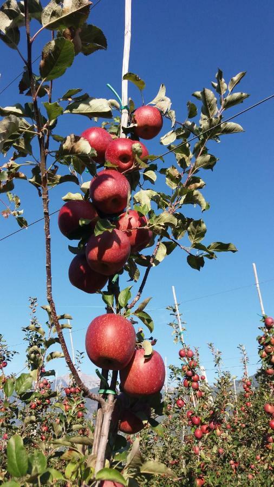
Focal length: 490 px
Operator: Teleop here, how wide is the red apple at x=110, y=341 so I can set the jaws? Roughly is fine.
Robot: ~0.08 meters.
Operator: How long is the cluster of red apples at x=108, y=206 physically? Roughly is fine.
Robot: ~0.35 meters.
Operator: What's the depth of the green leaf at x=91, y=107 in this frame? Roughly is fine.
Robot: ~0.77 meters.
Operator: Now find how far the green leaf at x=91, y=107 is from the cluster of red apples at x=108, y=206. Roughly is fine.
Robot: ~0.19 meters.
